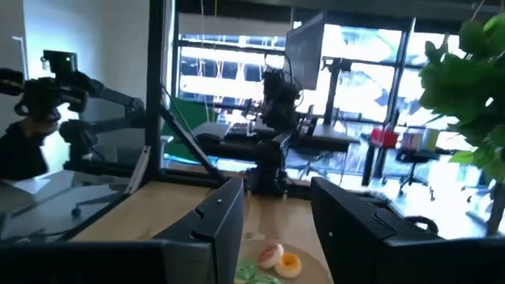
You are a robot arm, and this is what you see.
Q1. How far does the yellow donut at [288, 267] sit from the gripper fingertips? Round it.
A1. 37 centimetres

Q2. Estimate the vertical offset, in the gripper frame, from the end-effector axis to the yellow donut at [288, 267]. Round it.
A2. 29 centimetres down

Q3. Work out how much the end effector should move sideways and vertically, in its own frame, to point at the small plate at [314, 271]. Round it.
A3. 9 centimetres right, 30 centimetres down

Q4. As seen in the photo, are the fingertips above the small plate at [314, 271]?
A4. yes

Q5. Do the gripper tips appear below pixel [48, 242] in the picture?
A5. no

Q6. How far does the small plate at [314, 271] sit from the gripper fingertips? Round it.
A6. 39 centimetres

